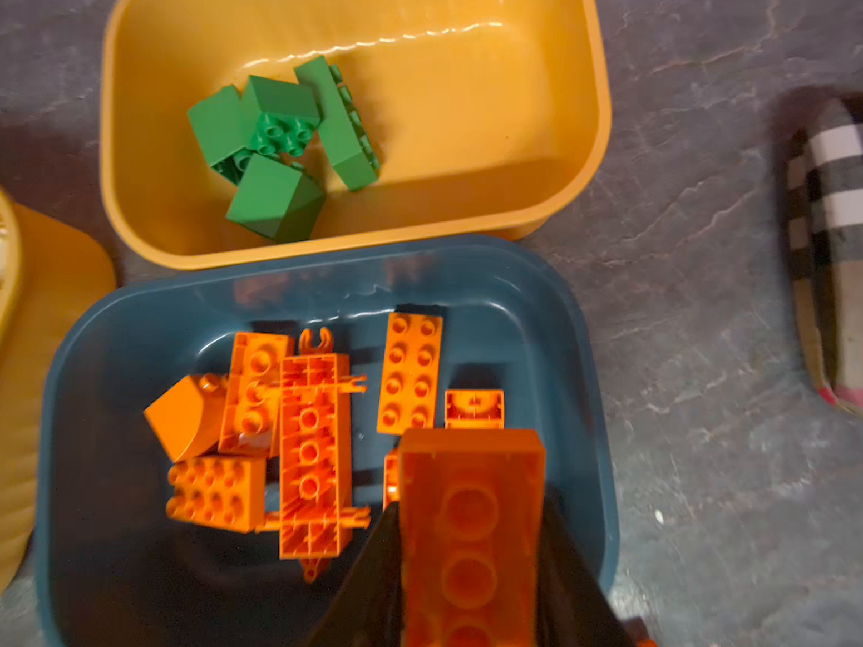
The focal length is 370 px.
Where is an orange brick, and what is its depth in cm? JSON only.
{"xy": [217, 499], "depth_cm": 19.6}
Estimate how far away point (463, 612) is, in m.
0.082
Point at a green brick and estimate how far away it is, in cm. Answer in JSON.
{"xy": [276, 205], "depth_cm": 20.6}
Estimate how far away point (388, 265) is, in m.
0.175
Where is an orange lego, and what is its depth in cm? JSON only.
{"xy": [473, 480], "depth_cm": 7.9}
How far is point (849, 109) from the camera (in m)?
0.194
